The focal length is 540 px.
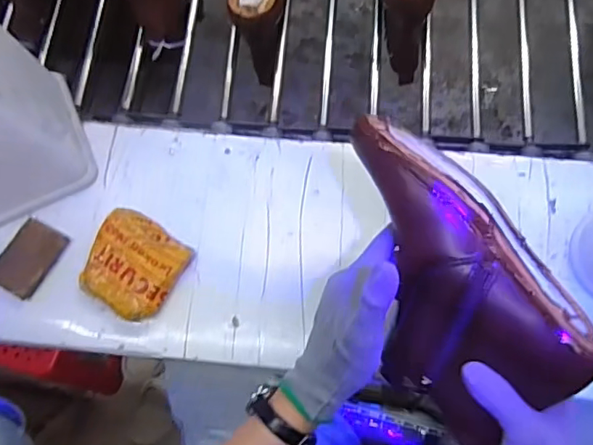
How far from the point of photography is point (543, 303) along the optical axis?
33.4 centimetres

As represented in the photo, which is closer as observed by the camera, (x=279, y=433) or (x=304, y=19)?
(x=279, y=433)

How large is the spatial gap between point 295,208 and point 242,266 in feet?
0.25

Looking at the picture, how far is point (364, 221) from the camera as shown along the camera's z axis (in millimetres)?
538

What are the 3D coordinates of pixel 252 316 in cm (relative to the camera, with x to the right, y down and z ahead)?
(-4.0, 9.0, 52.3)

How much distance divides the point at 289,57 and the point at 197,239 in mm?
389

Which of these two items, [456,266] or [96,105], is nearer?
[456,266]

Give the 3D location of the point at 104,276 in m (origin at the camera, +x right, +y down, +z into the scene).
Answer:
(-0.179, 0.050, 0.530)

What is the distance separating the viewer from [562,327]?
32.9 cm

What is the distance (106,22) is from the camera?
2.264 ft

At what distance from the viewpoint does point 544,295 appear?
343 mm

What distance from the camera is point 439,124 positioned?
757 mm

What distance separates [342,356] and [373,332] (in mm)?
30

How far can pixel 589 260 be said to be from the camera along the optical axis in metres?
0.49

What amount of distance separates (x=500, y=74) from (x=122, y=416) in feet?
3.65

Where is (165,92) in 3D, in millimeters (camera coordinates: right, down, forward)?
(-154, -155, 654)

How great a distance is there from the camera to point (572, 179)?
0.52 meters

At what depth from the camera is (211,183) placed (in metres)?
0.57

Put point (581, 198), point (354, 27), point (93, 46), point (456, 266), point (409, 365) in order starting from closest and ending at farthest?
point (456, 266) < point (409, 365) < point (581, 198) < point (93, 46) < point (354, 27)

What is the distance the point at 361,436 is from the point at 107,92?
1.642 feet

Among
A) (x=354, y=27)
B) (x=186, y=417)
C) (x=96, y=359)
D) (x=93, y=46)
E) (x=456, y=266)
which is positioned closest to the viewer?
(x=456, y=266)

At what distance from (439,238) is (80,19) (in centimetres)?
55.8
